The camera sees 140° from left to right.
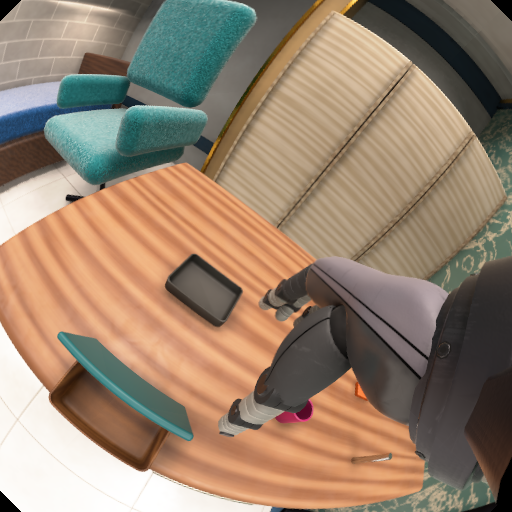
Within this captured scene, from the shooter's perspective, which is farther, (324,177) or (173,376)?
(324,177)

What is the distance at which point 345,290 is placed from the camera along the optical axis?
2.99 inches

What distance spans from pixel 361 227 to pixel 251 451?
3.677 feet

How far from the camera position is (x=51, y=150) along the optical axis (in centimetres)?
93.4

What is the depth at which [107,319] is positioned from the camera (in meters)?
0.240

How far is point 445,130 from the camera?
0.607 meters

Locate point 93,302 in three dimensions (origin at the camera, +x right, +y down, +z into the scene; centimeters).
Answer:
(-24.1, 6.9, 24.0)

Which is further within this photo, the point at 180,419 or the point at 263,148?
the point at 263,148

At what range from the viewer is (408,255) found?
1023 millimetres

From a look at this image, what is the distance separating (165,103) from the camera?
1.734 m

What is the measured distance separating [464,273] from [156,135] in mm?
1680

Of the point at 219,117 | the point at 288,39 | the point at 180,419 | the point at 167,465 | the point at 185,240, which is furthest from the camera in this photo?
the point at 219,117

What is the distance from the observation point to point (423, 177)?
787mm

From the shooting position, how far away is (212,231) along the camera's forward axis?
0.495 m

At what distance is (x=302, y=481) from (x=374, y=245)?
1.128m

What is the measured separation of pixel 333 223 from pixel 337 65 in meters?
0.862

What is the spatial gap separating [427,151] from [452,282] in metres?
0.733

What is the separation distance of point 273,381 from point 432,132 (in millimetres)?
1244

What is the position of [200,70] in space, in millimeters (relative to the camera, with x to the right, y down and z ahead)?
(-274, -914, 718)

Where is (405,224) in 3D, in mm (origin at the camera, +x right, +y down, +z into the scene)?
(830, -175, 948)

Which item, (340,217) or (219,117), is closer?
(340,217)

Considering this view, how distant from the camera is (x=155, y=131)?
0.663 meters

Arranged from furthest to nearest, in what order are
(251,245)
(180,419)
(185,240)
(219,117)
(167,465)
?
1. (219,117)
2. (251,245)
3. (185,240)
4. (167,465)
5. (180,419)
